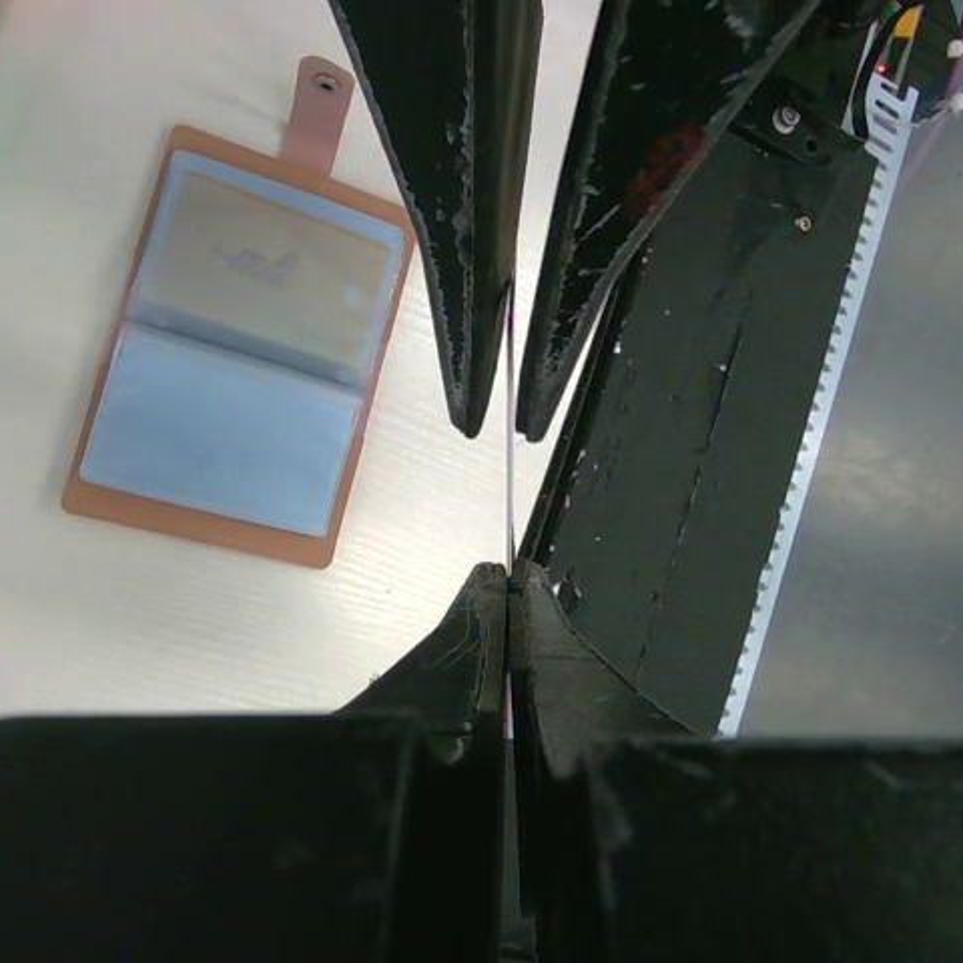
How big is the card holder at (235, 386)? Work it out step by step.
Actual size ≈ 16.0 cm
Edges: (194, 539), (294, 161)
Apparent size = √((294 - 194)² + (539 - 161)²) = 391 px
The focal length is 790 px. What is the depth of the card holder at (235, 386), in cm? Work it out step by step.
Distance from the camera = focal length × actual size / apparent size = 790 × 16.0 / 391 = 32.3 cm
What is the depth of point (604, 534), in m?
0.373
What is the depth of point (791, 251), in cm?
40.5
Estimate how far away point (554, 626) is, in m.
0.108
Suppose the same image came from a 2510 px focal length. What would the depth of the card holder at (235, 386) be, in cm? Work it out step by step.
Distance from the camera = focal length × actual size / apparent size = 2510 × 16.0 / 391 = 102.7 cm
